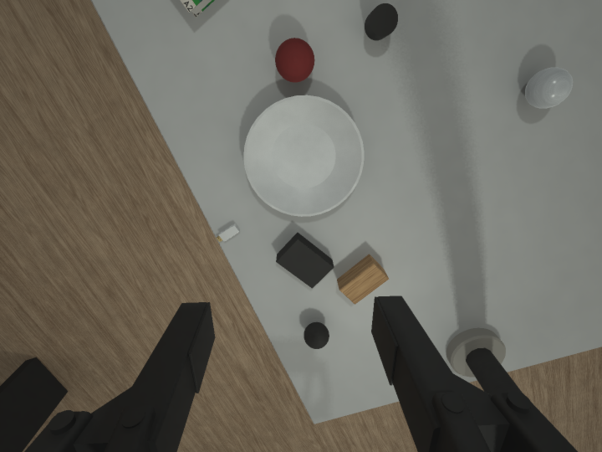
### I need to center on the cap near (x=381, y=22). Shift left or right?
right

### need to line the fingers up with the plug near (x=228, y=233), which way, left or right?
left

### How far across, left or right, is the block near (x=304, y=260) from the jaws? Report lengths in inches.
right 0.8 inches

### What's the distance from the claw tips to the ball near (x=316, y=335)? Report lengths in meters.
0.381 meters

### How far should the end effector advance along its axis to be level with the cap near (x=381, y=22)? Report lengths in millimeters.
285 millimeters

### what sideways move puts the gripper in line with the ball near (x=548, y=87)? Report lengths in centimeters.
right 28.2 centimeters

